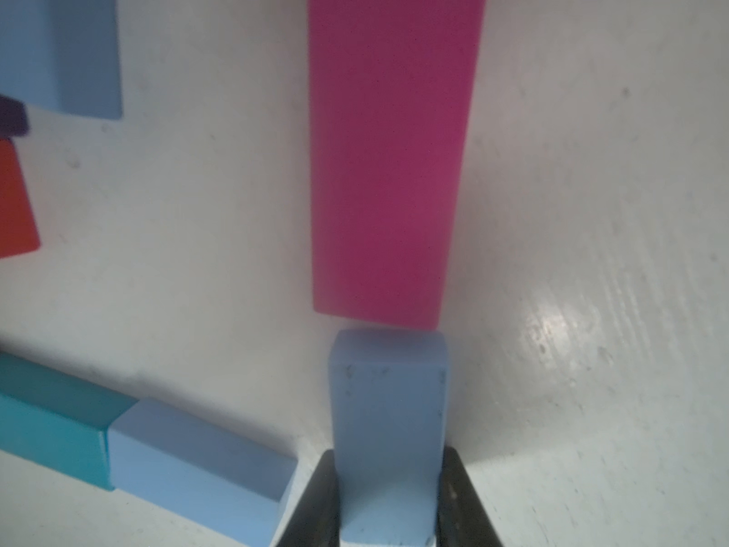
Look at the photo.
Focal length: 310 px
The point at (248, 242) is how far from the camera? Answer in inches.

3.0 inches

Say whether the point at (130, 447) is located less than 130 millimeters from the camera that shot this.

yes

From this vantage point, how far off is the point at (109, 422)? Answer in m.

0.093 meters

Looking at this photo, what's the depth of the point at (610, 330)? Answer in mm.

73 millimeters

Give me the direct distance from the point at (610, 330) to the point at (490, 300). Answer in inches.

1.1 inches

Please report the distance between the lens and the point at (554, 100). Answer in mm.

59 millimeters

